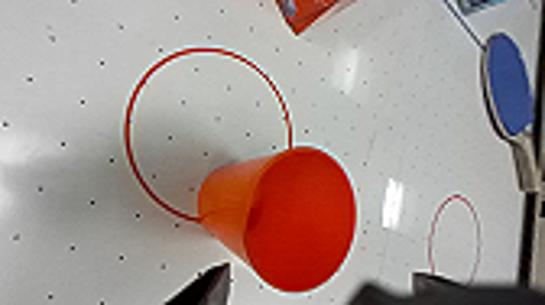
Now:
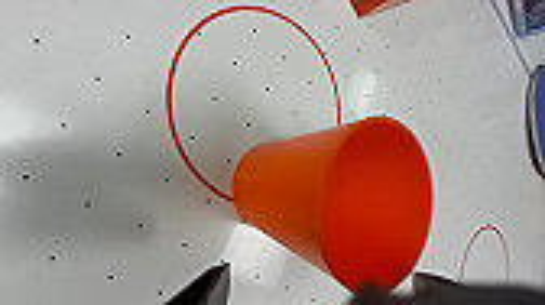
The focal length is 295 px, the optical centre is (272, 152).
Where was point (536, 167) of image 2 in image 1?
[498, 131]
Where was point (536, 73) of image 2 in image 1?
[488, 44]
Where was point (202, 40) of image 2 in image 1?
[150, 89]
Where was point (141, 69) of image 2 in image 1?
[99, 127]
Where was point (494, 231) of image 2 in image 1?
[461, 200]
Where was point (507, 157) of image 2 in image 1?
[466, 130]
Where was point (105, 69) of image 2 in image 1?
[67, 134]
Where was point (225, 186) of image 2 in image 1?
[191, 211]
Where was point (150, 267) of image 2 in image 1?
[136, 290]
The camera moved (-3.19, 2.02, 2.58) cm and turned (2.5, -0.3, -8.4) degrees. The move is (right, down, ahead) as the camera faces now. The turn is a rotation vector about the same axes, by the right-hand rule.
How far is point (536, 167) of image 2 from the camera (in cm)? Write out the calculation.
Same point in image 1: (498, 131)
Lens distortion: small
Without the rotation = (498, 131) rotated by (-2.5, 0.3, 8.4) degrees = (500, 177)
Shift in x = 500 - 536 = -36 px
Pixels from centre = 500 - 272 = 228 px
Depth = (focal length * move right - pixels from centre * move ahead) / shift = (295 * (-3.19) - 228 * 2.58) / (-36) = (-941.05 - 588.24) / (-36) = -1529.29 / (-36) = 42.5 cm
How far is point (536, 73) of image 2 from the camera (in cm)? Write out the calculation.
Same point in image 1: (488, 44)
Lens distortion: small
Without the rotation = (488, 44) rotated by (-2.5, 0.3, 8.4) degrees = (500, 90)
Shift in x = 500 - 536 = -36 px
Pixels from centre = 500 - 272 = 228 px
Depth = (focal length * move right - pixels from centre * move ahead) / shift = (295 * (-3.19) - 228 * 2.58) / (-36) = (-941.05 - 588.24) / (-36) = -1529.29 / (-36) = 42.5 cm
